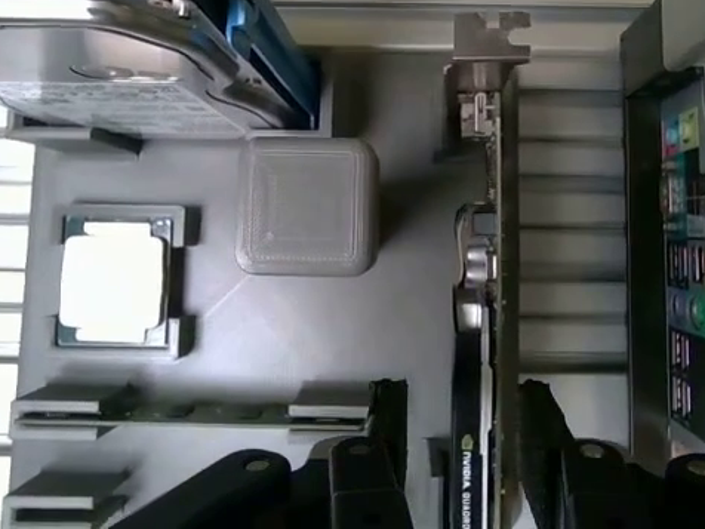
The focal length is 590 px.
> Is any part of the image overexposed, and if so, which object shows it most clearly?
Yes, the processor chip's top
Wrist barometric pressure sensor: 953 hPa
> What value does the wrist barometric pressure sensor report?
The wrist barometric pressure sensor reports 953 hPa.
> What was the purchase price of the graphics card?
Cannot be determined from the photo
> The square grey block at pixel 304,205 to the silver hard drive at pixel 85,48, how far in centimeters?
Around 6.7 cm.
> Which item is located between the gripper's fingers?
The graphics card
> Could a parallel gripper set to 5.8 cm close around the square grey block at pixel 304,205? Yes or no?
Yes.
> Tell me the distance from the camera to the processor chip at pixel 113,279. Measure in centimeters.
Around 24.2 cm.
